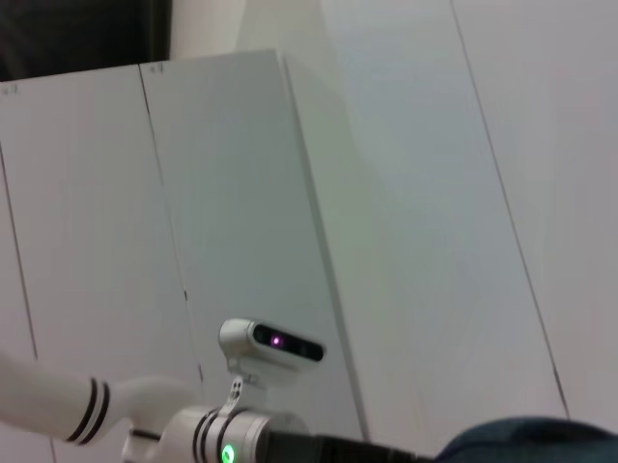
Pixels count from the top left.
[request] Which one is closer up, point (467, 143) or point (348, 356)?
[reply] point (467, 143)
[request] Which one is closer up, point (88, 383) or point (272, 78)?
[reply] point (88, 383)
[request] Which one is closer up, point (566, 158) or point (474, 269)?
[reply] point (566, 158)
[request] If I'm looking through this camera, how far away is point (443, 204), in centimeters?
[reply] 88.1
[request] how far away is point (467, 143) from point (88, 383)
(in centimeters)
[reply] 55.3
